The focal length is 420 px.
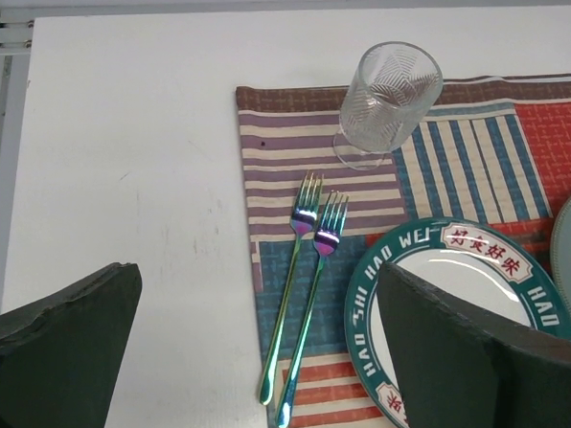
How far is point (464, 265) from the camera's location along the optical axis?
393 mm

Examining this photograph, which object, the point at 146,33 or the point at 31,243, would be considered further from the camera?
the point at 146,33

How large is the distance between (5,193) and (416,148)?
1.367 ft

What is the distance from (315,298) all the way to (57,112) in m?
0.320

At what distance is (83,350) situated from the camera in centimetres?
10.2

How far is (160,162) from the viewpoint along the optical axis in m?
0.405

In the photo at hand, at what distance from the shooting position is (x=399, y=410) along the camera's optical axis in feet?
1.078

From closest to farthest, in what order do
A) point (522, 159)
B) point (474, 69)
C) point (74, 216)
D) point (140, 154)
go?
1. point (74, 216)
2. point (140, 154)
3. point (522, 159)
4. point (474, 69)

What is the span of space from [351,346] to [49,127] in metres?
0.358

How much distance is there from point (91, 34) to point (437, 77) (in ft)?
1.215

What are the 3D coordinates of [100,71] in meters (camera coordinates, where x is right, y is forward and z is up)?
(-0.201, 0.438, 0.154)

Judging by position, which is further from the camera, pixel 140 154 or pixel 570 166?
pixel 570 166

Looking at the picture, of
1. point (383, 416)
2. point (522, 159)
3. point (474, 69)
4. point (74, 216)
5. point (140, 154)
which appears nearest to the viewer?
point (383, 416)

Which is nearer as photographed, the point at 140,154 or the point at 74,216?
the point at 74,216

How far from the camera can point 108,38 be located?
1.492 feet

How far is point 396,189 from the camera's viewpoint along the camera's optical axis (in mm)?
421

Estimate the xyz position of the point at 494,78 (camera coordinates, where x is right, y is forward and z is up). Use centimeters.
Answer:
(23.6, 48.6, 15.4)

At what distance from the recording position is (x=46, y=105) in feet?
1.363

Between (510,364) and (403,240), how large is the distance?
0.320m

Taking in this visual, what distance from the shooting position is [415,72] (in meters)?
0.352

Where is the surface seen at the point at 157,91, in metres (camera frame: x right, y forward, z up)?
(-0.136, 0.435, 0.130)

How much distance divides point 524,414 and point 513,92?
0.499 meters

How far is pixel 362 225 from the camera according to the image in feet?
1.324
